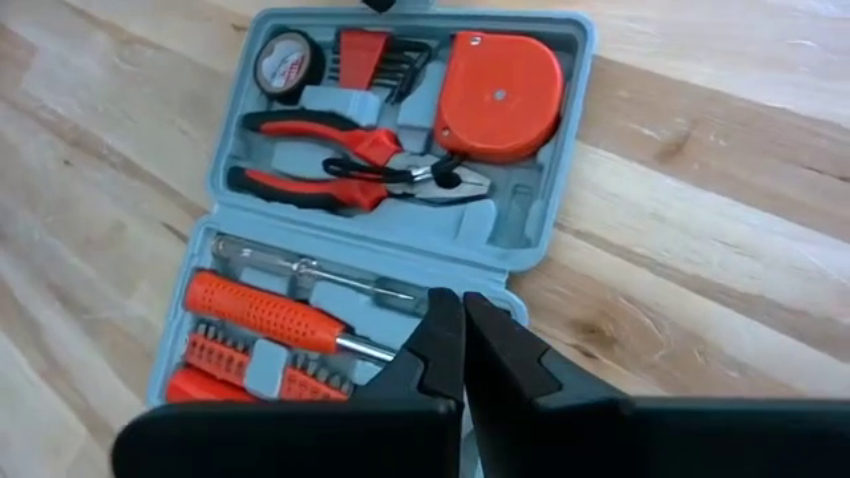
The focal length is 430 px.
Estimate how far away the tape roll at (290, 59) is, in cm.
25.7
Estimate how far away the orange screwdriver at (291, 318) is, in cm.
23.0
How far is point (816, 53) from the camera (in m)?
0.183
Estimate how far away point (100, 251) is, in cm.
32.1
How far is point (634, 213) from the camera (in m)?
0.198
